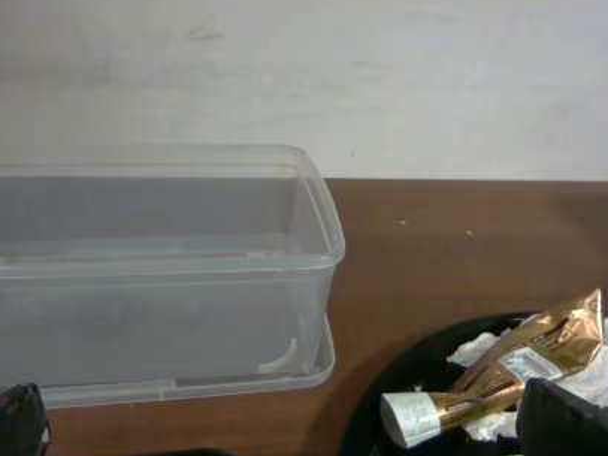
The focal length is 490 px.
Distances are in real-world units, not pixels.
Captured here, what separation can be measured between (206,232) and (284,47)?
0.804 ft

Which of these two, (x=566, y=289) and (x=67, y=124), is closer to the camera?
(x=566, y=289)

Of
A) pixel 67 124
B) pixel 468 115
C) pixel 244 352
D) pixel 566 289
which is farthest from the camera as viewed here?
pixel 468 115

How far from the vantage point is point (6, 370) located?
0.951 ft

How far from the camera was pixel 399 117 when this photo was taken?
2.018 ft

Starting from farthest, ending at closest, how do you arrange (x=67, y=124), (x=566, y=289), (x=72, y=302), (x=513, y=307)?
(x=67, y=124), (x=566, y=289), (x=513, y=307), (x=72, y=302)

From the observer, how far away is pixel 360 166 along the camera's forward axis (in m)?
0.641

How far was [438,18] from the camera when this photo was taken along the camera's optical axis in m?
0.564

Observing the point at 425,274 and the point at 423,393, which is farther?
the point at 425,274

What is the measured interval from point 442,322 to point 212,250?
0.218 m

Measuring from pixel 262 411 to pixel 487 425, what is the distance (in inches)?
5.26

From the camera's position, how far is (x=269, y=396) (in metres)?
0.313

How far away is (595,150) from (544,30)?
0.616 feet

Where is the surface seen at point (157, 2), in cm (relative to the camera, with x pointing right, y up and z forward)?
(-15.9, 24.5, 52.2)

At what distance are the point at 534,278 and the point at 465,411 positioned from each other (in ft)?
0.754

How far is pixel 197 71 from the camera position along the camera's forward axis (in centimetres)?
56.1

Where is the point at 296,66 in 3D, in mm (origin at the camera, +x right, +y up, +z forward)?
(-9, 189, 571)

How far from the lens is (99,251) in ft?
1.465

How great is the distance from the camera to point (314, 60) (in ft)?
1.871

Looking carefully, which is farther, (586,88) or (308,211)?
(586,88)

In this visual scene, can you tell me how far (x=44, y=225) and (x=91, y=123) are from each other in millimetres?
189

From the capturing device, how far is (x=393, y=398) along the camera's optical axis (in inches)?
10.86

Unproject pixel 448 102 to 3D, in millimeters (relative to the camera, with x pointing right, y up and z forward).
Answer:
(180, 156, 613)
